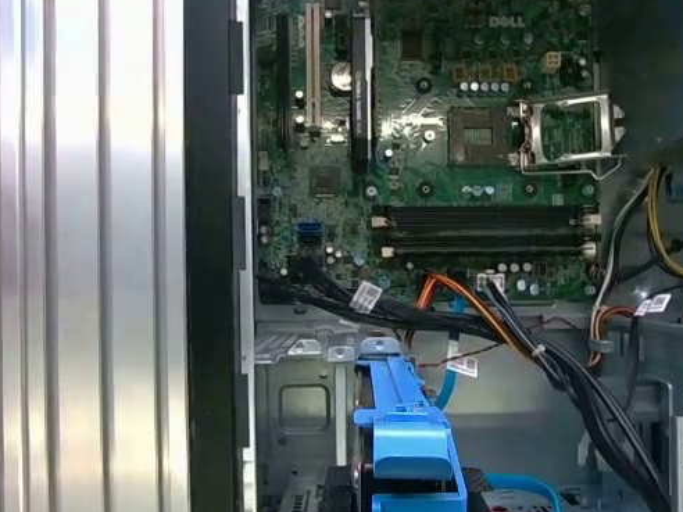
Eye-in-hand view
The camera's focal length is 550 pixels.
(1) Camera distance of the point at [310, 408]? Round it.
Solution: Around 40 cm.
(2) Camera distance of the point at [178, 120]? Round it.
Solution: Around 42 cm.
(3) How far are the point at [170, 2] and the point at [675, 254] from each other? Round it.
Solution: Around 42 cm.
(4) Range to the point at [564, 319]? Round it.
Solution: Around 39 cm.
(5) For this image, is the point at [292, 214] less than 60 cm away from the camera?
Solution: Yes.
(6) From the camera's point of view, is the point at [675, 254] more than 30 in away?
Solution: No.
